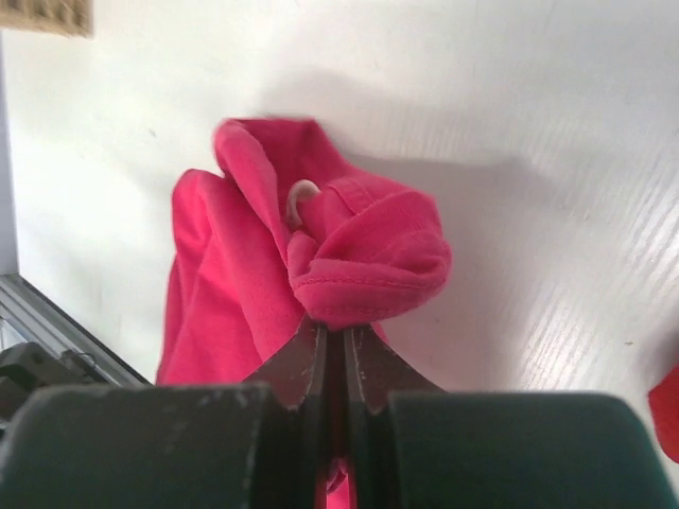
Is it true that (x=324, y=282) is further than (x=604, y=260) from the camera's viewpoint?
No

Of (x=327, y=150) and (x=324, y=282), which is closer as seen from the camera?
(x=324, y=282)

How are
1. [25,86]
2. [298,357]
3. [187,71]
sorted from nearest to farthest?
1. [298,357]
2. [187,71]
3. [25,86]

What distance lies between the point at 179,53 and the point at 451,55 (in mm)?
224

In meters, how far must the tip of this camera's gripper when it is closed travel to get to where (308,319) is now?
0.031

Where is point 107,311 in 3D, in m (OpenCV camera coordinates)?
(-0.270, 0.059, 0.475)

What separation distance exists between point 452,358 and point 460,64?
170mm

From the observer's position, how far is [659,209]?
0.187 m

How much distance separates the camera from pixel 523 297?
8.92 inches

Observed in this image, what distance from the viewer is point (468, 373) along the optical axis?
0.253 meters

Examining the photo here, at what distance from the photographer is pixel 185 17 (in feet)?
1.041

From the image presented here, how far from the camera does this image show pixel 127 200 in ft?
1.338

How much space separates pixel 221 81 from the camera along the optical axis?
0.311 m

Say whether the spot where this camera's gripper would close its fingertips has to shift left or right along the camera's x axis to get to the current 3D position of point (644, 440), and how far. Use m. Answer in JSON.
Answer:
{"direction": "right", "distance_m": 0.025}

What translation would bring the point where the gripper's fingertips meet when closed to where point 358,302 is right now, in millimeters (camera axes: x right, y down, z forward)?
(6, -6, -37)

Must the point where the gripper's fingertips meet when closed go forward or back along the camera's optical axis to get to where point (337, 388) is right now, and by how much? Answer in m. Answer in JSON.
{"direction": "back", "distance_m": 0.042}

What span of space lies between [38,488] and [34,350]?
9.68 inches

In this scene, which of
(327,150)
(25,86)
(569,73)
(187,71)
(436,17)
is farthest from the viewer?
(25,86)

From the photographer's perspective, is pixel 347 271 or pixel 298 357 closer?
pixel 298 357

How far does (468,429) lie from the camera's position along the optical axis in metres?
0.031

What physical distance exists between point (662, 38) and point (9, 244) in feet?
2.448

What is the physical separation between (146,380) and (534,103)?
0.460 m

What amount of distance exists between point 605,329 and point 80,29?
481mm

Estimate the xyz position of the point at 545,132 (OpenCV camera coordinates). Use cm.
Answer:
(10.2, -6.4, 20.4)

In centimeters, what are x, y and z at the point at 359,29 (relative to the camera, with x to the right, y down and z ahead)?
(1.1, -13.7, 24.4)

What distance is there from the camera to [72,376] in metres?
0.235

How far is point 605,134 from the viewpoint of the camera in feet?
0.628
